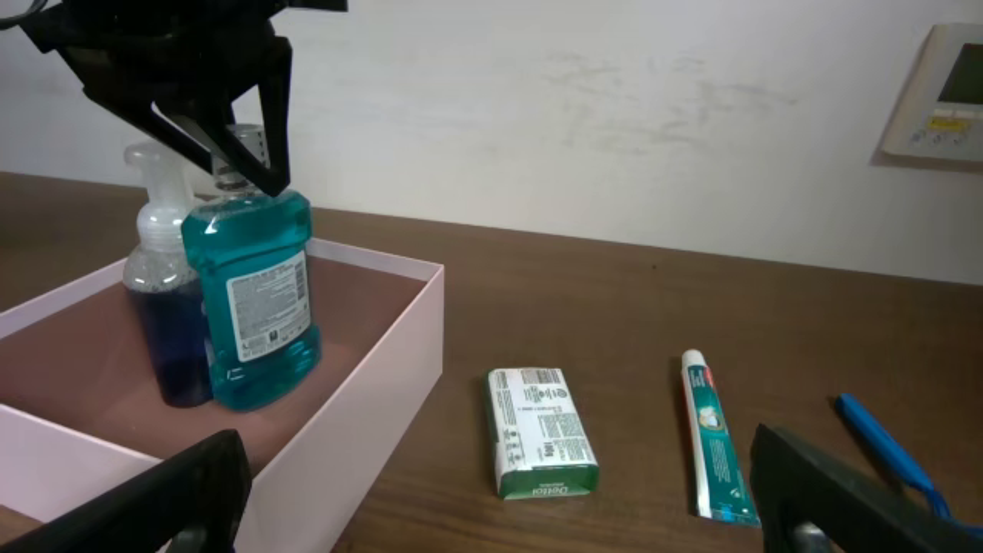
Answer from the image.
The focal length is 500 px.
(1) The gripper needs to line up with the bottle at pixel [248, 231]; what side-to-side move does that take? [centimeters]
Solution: 13 centimeters left
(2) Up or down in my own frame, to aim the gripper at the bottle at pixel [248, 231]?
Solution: down
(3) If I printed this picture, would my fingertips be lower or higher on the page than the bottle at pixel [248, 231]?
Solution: lower
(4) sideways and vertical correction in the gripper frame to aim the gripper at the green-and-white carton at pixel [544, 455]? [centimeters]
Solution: 3 centimeters right / 14 centimeters down
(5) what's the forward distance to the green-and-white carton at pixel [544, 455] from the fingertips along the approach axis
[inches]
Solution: 6 inches
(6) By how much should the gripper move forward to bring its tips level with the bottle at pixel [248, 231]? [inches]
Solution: 7 inches
